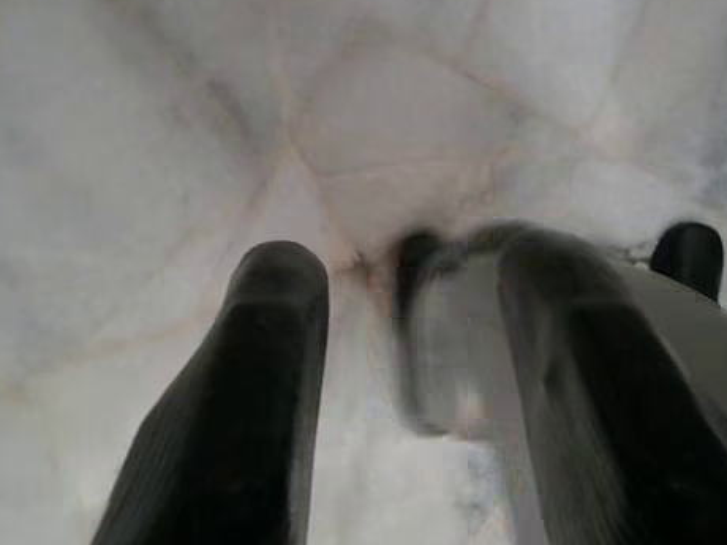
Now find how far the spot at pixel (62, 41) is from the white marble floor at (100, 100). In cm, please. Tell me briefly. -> About 6.6 centimetres, straight-line.
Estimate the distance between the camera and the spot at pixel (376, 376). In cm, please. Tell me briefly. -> That's 65.9 centimetres.
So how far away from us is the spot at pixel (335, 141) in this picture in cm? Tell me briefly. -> Close to 62.9 centimetres.
